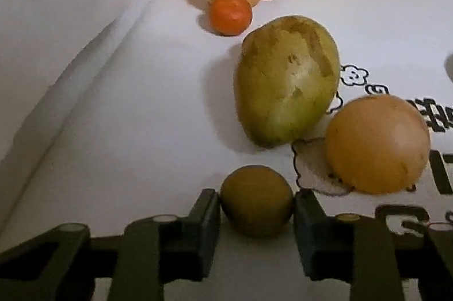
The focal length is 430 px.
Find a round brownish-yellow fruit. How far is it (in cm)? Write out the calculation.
Pixel: (378, 141)
Edges: (377, 95), (377, 194)
Size in the image = 194 - 95 = 99 px
Real size ≈ 4.3 cm
Distance = focal length × real size / size in the image = 430 × 4.3 / 99 = 18.7 cm
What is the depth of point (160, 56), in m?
0.27
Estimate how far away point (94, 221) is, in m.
0.16
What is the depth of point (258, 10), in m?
0.34
